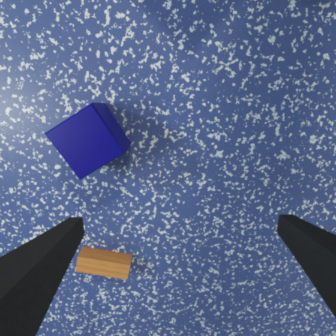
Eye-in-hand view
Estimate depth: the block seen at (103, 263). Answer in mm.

approx. 266 mm

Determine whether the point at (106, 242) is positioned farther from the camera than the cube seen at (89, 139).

yes

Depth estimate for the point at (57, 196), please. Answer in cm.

approx. 26.1 cm

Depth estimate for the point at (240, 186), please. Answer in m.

approx. 0.267 m

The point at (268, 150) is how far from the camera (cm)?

approx. 25.6 cm

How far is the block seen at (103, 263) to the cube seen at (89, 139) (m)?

approx. 0.157 m

